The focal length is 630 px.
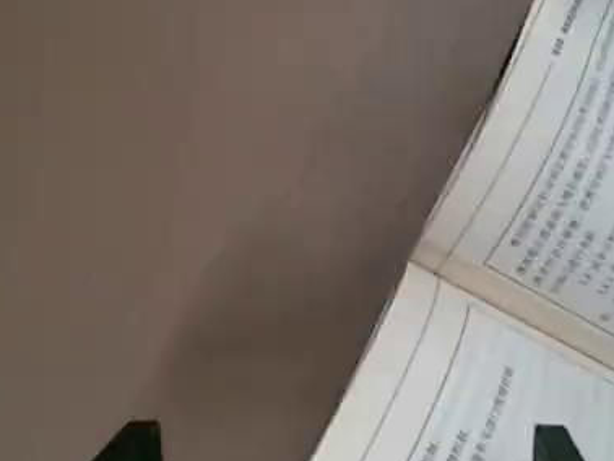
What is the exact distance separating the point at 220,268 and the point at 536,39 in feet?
0.456

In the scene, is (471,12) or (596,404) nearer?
(596,404)

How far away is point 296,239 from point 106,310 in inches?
2.72

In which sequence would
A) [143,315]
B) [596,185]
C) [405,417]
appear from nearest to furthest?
1. [405,417]
2. [596,185]
3. [143,315]

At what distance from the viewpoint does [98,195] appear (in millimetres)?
232

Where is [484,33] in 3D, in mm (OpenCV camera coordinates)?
(71, -79, 246)

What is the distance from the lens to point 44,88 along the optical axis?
0.786 ft

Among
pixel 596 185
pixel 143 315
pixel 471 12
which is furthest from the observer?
pixel 471 12

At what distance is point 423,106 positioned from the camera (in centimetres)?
24.0

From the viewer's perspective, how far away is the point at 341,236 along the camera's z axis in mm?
230

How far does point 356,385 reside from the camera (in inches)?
7.22

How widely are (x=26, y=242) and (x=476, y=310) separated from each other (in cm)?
15.6

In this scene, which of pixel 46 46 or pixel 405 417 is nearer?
pixel 405 417

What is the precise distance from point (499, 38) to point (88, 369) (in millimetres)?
196

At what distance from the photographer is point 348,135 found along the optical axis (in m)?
0.237

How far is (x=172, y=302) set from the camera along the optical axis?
0.739ft

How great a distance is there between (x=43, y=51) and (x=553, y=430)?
0.216 meters

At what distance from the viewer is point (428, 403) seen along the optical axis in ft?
0.600

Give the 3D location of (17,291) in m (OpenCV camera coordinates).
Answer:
(-0.097, 0.021, 0.226)

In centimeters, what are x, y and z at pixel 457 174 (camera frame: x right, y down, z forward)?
(5.2, -1.9, 21.3)

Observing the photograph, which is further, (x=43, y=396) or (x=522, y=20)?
(x=522, y=20)

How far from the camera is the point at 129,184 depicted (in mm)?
233

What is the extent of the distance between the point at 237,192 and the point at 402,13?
9.6 cm
